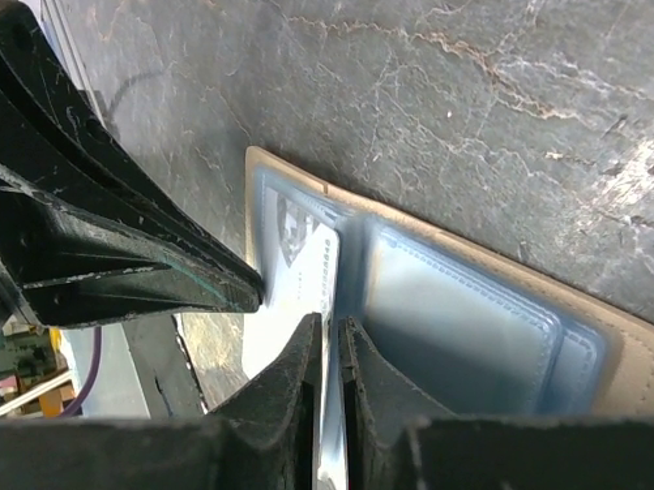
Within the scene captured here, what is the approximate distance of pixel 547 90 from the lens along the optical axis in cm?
10.1

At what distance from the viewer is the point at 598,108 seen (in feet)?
0.304

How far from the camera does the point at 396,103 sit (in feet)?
0.448

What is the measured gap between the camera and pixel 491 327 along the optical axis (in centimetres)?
11.2

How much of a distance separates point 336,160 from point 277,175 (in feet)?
0.090

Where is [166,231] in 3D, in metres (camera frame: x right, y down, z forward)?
(-0.054, -0.005, 0.174)

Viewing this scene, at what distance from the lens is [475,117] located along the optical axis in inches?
4.56

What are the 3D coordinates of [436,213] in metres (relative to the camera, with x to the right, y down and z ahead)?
(0.028, -0.008, 0.129)

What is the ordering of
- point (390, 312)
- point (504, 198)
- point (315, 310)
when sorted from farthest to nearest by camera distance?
point (315, 310) > point (390, 312) > point (504, 198)

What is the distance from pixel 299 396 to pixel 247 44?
0.512 feet

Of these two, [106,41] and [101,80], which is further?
[101,80]

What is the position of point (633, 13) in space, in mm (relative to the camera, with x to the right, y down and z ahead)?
(52, -39, 86)

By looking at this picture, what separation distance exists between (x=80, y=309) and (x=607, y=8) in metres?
0.186

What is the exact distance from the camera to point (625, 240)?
3.59 inches

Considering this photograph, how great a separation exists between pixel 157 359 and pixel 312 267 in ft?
0.795

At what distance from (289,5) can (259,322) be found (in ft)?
0.385

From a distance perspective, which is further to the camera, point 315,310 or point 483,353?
point 315,310

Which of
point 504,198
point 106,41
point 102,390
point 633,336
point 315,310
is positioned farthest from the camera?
point 102,390

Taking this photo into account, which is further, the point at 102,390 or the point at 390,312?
the point at 102,390

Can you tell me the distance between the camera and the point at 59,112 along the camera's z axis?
0.528ft

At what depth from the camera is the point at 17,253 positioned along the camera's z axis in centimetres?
16.9

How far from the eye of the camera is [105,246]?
0.176 m

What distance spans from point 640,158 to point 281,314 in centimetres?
12.8
